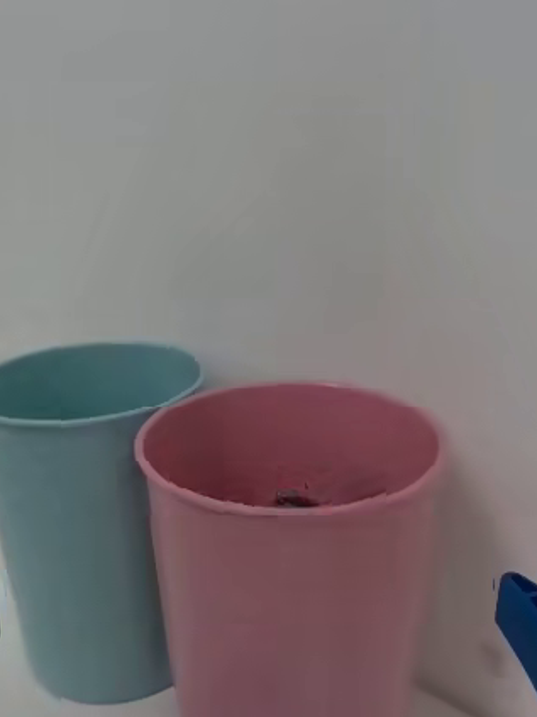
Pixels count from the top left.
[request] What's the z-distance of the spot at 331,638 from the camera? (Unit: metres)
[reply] 0.309
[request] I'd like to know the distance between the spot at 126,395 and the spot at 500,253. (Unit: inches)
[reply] 11.6
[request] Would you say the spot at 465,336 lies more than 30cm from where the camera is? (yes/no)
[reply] Yes
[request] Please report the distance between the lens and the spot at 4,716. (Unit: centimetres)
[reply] 43.0
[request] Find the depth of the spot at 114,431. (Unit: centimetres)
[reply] 38.3
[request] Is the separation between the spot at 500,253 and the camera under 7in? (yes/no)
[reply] No
